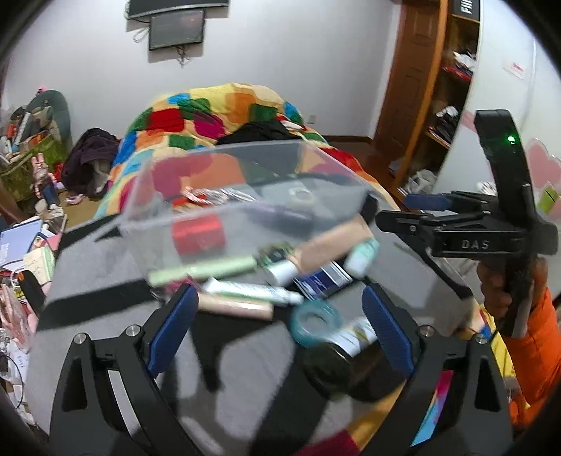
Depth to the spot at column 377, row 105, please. 202.8 centimetres
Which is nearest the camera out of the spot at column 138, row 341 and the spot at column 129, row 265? the spot at column 138, row 341
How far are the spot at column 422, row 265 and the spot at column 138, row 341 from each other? 29.7 centimetres
